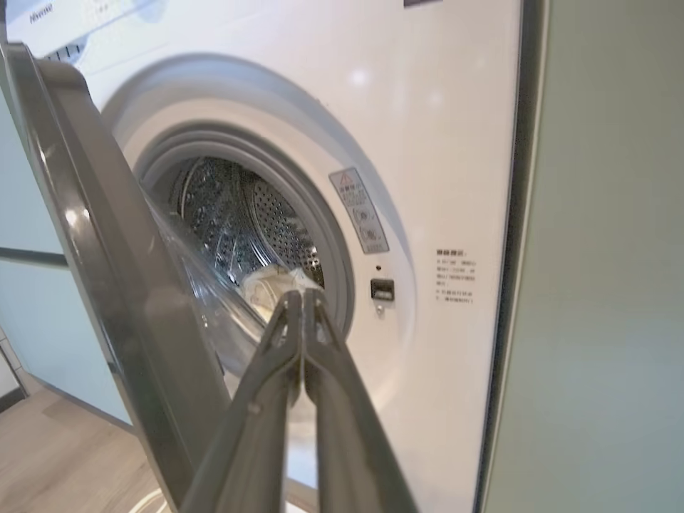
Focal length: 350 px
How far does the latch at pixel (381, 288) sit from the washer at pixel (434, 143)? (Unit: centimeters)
Just about 14.4 cm.
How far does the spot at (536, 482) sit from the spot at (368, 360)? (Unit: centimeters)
Just about 18.8 cm.
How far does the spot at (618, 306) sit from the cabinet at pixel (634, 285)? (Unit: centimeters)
Just about 1.8 cm.
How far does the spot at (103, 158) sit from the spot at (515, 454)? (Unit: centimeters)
Just about 39.7 cm.
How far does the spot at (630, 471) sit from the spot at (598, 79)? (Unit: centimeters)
Just about 30.4 cm.
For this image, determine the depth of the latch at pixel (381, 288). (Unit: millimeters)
About 339 mm from the camera.
